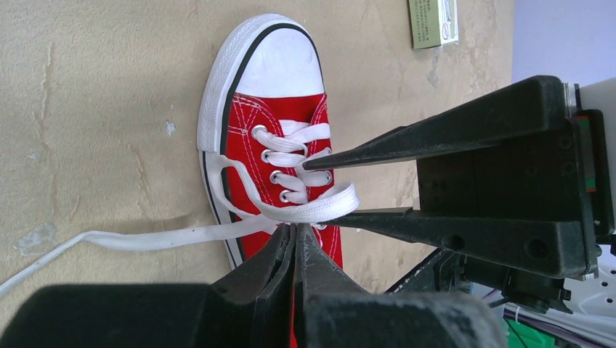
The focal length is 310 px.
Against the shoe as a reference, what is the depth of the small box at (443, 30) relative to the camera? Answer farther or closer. farther
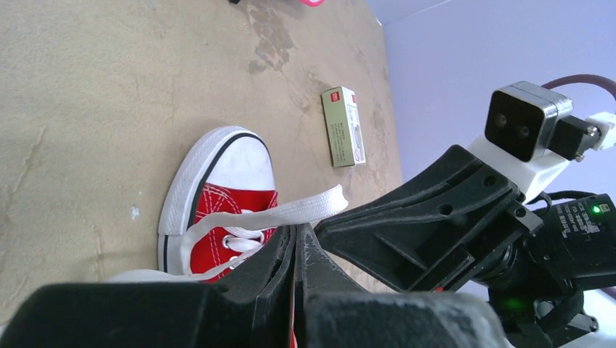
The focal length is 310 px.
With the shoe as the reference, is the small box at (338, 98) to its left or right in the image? right
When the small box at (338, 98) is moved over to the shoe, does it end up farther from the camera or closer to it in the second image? closer
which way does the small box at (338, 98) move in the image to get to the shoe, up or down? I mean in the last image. down
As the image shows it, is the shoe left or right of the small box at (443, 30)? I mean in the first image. left
